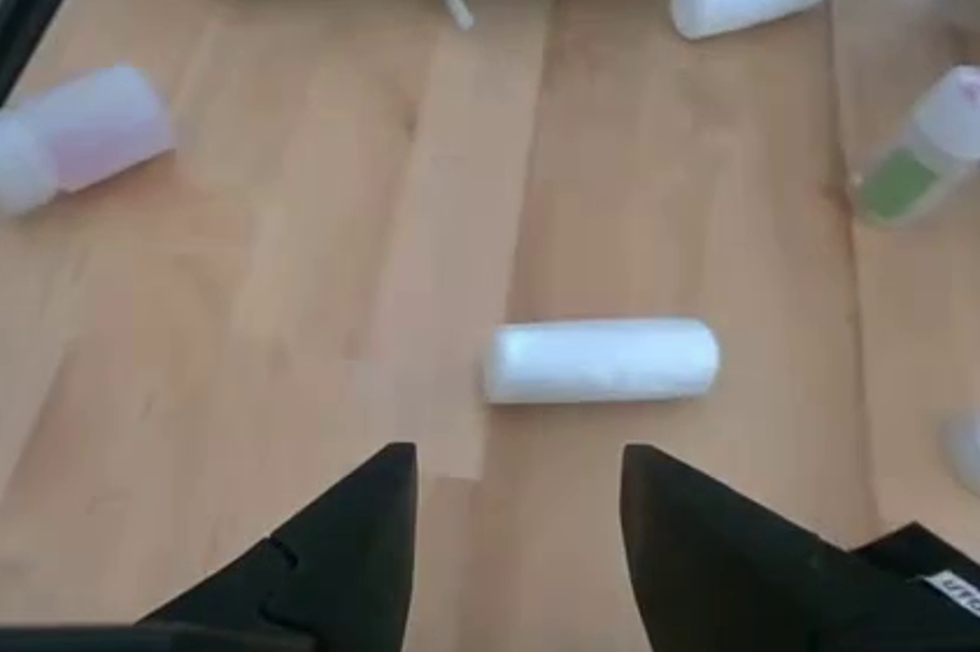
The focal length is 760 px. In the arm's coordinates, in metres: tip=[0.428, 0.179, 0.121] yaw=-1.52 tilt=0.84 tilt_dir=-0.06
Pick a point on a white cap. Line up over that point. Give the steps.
White cap: pixel (5, 152)
Going straight down, the gripper lands at: (437, 599)
Offset right in the image: about -0.144 m
Offset up in the image: about 0.127 m
Image right, in the arm's axes = (cos(yaw), sin(yaw)) = (cos(-1.52), sin(-1.52)) = (0.051, -0.999)
Image up, in the arm's axes = (-sin(yaw), cos(yaw)) = (0.999, 0.051)
Move = offset right * image right + offset up * image up = -0.144 * (0.051, -0.999) + 0.127 * (0.999, 0.051) = (0.120, 0.150) m
Target = tip + move = (0.428, 0.179) + (0.120, 0.150) = (0.548, 0.329) m
Distance to move = sqrt(0.120^2 + 0.150^2) = 0.192 m
Lined up already (within 0.02 m)? 0.192 >= 0.02, so no
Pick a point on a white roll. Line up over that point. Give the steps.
White roll: pixel (573, 359)
Going straight down, the gripper lands at: (437, 599)
Offset right in the image: about 0.041 m
Offset up in the image: about 0.072 m
Image right, in the arm's axes = (cos(yaw), sin(yaw)) = (cos(-1.52), sin(-1.52)) = (0.051, -0.999)
Image up, in the arm's axes = (-sin(yaw), cos(yaw)) = (0.999, 0.051)
Move = offset right * image right + offset up * image up = 0.041 * (0.051, -0.999) + 0.072 * (0.999, 0.051) = (0.074, -0.037) m
Target = tip + move = (0.428, 0.179) + (0.074, -0.037) = (0.502, 0.142) m
Distance to move = sqrt(0.074^2 + (-0.037)^2) = 0.083 m
Lined up already (within 0.02 m)? 0.083 >= 0.02, so no
